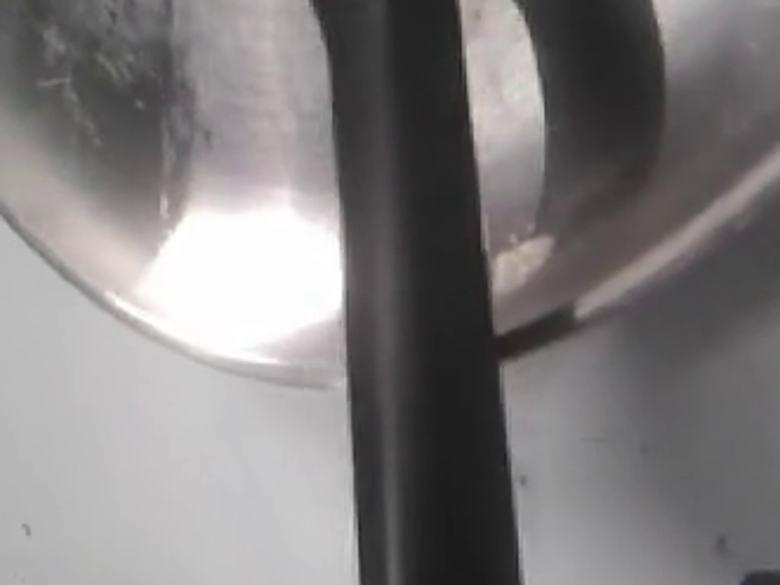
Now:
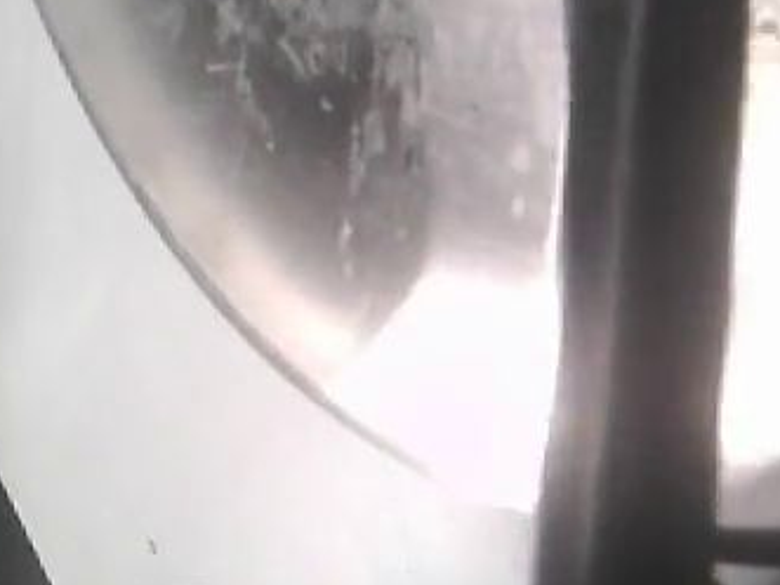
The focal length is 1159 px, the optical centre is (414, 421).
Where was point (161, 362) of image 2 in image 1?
[23, 355]
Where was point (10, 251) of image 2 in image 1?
out of view
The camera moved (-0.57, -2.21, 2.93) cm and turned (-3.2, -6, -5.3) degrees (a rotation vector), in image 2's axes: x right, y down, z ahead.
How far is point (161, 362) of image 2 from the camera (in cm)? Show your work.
Match in image 1: (23, 355)
Lens distortion: small
Without the rotation = (23, 355) rotated by (3.2, 6, 5.3) degrees = (163, 263)
Shift in y = 263 − 362 = -99 px
Pixels from centre = 263 − 421 = -158 px
Depth = (focal length × move down − pixels from centre × move ahead) ÷ shift = (1159 × (-2.21) − (-158) × 2.93) ÷ (-99) = (-2561.39 − (-462.94)) ÷ (-99) = -2098.45 ÷ (-99) = 21.2 cm
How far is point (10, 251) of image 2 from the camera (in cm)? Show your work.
Match in image 1: out of view, so can't triangulate
Depth by eye ≈ 27.0 cm
